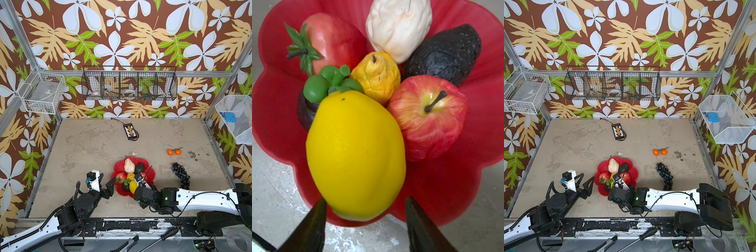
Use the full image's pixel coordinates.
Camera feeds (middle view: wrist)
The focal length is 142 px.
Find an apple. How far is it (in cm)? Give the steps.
Pixel: (429, 115)
Endpoints: (415, 76), (445, 152)
Size in pixels = sqrt((445 - 415)^2 + (152 - 76)^2) = 82 px
Actual size: about 6.2 cm
Distance from the camera = focal length * actual size / size in pixels = 142 * 6.2 / 82 = 10.7 cm
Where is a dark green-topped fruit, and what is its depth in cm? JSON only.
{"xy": [316, 87], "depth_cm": 11.4}
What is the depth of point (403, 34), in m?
0.131
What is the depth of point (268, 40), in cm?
13.9
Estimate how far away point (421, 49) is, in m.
0.141
